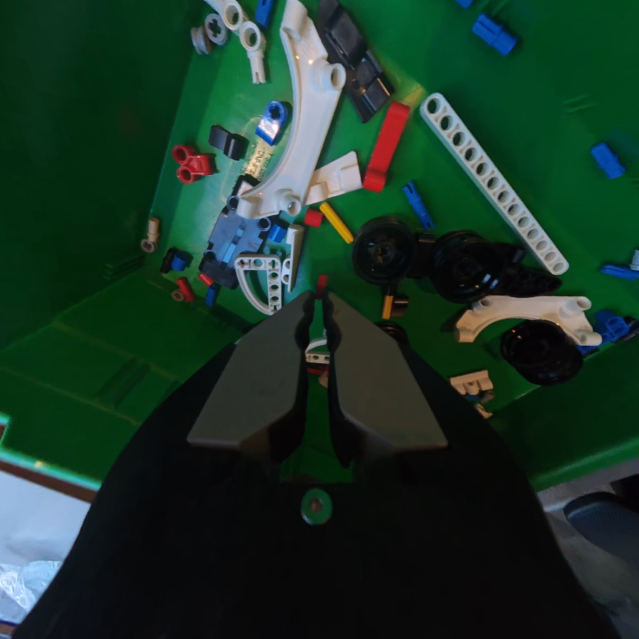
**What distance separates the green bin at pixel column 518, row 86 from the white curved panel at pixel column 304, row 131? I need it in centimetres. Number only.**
8.4

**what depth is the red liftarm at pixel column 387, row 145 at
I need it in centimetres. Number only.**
11.1

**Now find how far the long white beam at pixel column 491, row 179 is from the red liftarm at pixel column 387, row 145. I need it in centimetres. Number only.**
4.9

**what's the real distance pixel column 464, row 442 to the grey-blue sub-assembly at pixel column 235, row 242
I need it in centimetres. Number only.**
13.0

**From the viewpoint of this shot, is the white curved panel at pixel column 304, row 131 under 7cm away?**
No.

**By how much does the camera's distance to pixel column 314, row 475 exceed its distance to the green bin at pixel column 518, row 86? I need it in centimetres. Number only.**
4.4

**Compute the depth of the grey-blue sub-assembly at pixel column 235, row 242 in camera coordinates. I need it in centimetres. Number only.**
14.1

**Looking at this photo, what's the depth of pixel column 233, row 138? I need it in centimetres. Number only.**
11.7

